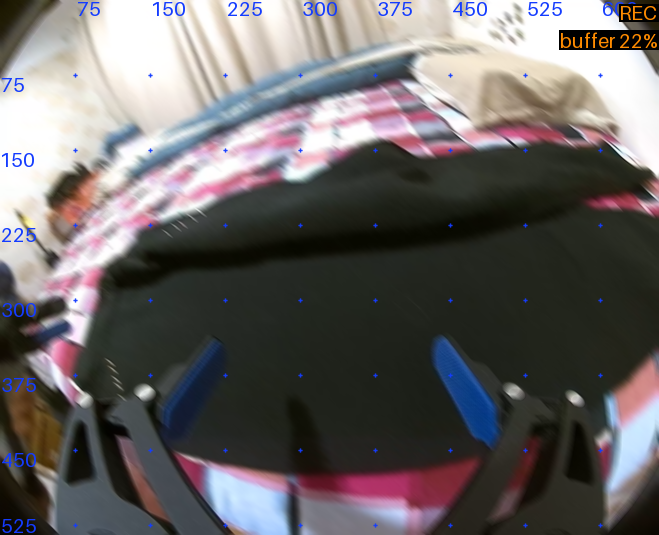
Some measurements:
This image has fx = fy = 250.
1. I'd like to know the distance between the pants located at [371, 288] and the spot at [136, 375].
Around 22.2 cm.
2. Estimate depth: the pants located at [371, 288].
Around 16.8 cm.
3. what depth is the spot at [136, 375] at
Around 16.4 cm.
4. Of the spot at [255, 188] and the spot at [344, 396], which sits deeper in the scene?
The spot at [255, 188].
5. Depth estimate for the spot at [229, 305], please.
Around 19.0 cm.
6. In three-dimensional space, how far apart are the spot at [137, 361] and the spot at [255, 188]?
Around 24.4 cm.
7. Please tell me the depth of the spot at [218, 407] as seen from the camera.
Around 13.7 cm.
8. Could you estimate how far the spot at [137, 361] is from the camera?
Around 17.4 cm.
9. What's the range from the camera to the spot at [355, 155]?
Around 25.6 cm.
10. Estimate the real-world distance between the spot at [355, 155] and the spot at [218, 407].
Around 26.5 cm.
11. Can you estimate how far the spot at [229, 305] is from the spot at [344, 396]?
Around 11.6 cm.
